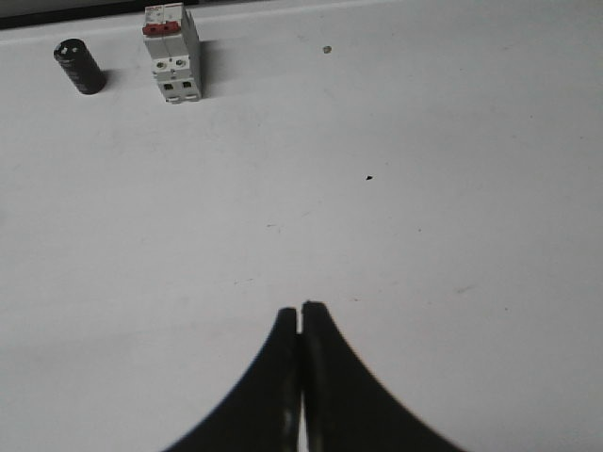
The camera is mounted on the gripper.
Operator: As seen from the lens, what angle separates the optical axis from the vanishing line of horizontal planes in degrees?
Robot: 64
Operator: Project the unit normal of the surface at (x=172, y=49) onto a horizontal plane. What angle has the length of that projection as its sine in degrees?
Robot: 87
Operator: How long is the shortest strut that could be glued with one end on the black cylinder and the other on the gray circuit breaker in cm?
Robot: 6
